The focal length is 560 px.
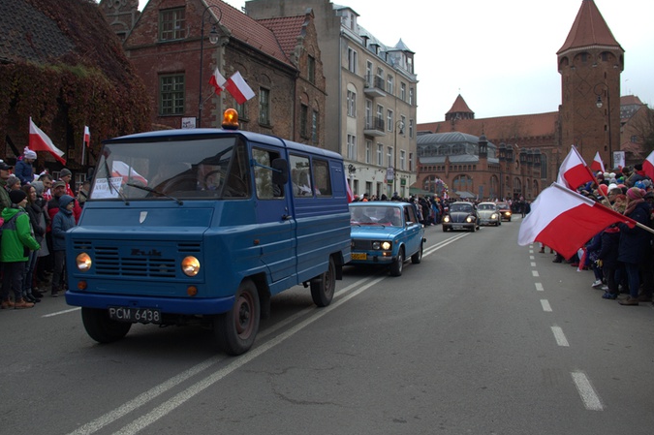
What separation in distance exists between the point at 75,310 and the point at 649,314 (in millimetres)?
9163

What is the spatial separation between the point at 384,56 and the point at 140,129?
3747cm

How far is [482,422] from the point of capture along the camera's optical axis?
4.35 meters

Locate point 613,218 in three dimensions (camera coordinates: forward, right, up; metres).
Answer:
(6.45, 3.32, -0.01)

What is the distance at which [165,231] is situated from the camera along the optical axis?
18.4ft

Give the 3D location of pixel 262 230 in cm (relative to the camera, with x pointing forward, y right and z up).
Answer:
(638, -74, -14)

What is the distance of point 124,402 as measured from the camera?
4.65 m

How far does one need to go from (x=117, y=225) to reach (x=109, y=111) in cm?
1398

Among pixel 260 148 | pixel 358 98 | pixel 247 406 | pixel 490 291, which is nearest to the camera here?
pixel 247 406

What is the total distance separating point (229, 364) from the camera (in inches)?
227

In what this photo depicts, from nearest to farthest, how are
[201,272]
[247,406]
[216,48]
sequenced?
[247,406]
[201,272]
[216,48]

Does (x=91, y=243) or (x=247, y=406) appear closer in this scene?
(x=247, y=406)

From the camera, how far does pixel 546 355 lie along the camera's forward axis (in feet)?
21.1

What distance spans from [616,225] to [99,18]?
762 inches

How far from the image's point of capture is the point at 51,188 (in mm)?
11292

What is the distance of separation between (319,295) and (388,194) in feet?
147

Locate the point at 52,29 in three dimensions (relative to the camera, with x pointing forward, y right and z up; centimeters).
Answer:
(1814, -886, 607)

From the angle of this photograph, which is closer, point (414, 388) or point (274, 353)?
point (414, 388)

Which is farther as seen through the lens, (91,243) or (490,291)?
(490,291)

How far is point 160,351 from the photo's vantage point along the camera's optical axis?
246 inches

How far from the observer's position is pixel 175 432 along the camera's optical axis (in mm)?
4074

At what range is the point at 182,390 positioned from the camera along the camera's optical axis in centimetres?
495

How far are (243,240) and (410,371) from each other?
2.18 m
